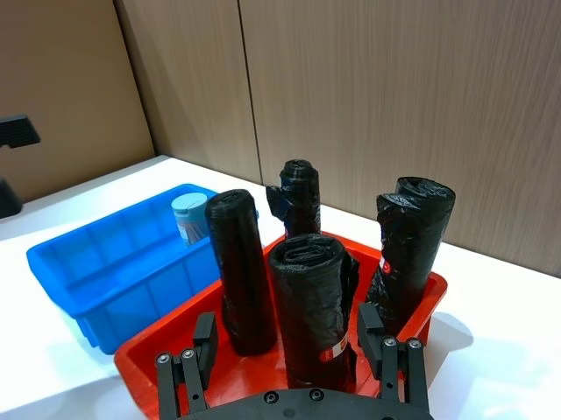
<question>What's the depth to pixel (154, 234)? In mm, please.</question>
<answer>The depth is 527 mm.</answer>
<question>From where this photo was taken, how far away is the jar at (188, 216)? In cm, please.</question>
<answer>45.3 cm from the camera.</answer>
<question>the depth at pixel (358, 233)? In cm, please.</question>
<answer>Approximately 51.6 cm.</answer>
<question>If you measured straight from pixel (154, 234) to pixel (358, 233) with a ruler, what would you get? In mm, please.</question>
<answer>It's about 310 mm.</answer>
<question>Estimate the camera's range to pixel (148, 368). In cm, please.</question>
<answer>28.2 cm from the camera.</answer>
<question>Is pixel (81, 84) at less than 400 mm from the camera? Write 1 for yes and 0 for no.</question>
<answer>0</answer>
